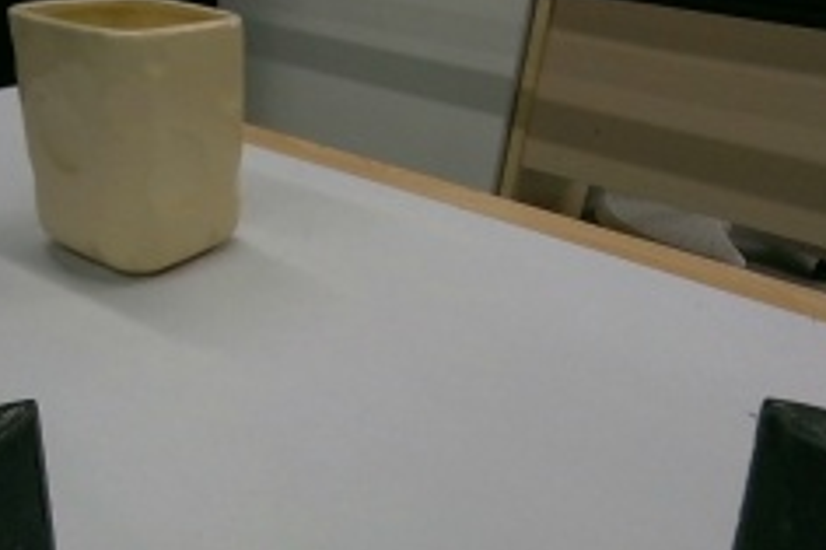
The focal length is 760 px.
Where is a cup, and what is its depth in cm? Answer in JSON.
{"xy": [124, 57], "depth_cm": 30.4}
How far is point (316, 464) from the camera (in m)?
0.26
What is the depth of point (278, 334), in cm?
33.1
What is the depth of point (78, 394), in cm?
28.4
